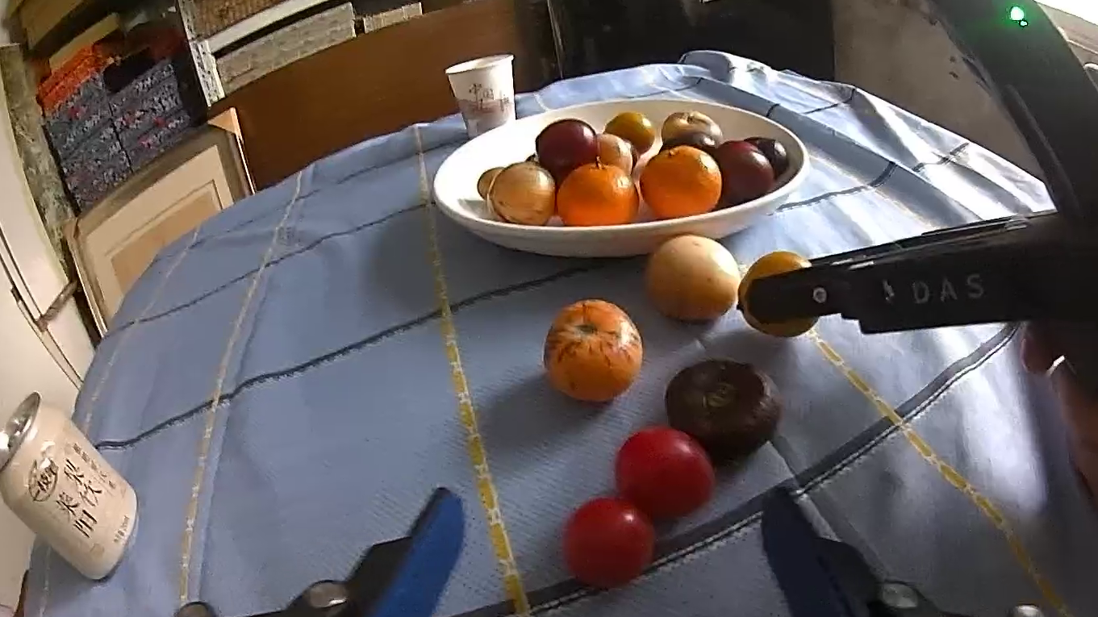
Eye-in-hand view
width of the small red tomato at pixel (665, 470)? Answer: My estimate is 3.1 cm.
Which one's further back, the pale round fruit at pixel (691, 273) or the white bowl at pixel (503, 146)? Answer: The white bowl, by depth.
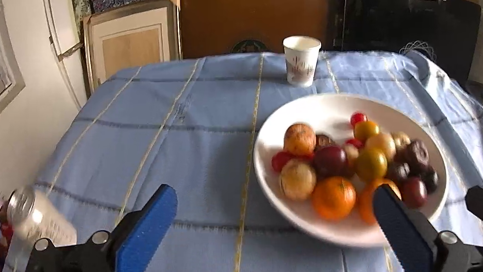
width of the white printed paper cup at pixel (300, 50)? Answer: My estimate is 6.2 cm.
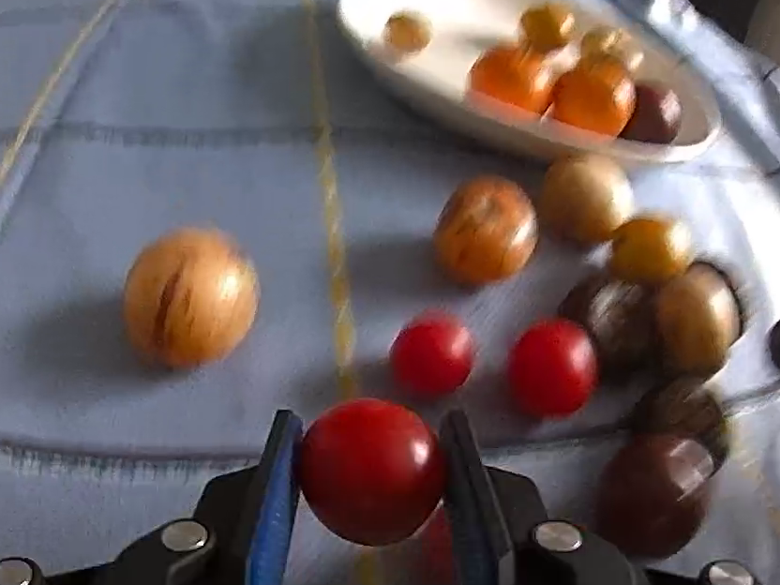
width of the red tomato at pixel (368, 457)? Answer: My estimate is 2.8 cm.
